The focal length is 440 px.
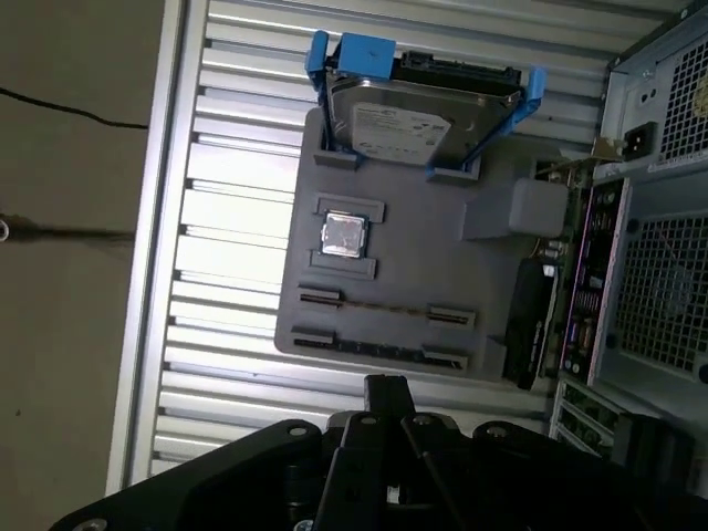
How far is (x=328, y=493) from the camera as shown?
8.0 cm

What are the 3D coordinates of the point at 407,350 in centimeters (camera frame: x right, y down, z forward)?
(4.4, 6.7, 36.9)

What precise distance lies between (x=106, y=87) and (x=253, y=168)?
41.28 inches

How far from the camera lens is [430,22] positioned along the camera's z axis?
0.366 metres

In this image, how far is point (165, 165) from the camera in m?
0.370

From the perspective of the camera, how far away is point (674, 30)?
296 millimetres

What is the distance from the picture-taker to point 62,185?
115.6cm

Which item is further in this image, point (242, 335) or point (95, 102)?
point (95, 102)

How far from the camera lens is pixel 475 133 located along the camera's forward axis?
26.4 cm

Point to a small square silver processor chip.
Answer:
[344,235]

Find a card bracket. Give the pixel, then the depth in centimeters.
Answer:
(531,321), 30.5 centimeters

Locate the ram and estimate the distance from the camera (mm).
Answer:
(376, 349), 367 mm

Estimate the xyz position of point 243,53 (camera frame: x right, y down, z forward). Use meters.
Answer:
(-0.094, -0.183, 0.366)

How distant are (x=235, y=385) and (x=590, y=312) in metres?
0.297

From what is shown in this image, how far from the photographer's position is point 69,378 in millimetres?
1171

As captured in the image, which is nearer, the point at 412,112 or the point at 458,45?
the point at 412,112

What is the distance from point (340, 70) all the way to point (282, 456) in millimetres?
179

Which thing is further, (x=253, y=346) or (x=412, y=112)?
(x=253, y=346)

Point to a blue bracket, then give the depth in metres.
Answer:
[367, 56], 0.211 metres

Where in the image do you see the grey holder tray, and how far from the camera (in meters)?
[426,245], 0.366 meters

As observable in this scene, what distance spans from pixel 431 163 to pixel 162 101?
0.230 meters

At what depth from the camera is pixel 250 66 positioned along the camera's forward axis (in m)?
0.366
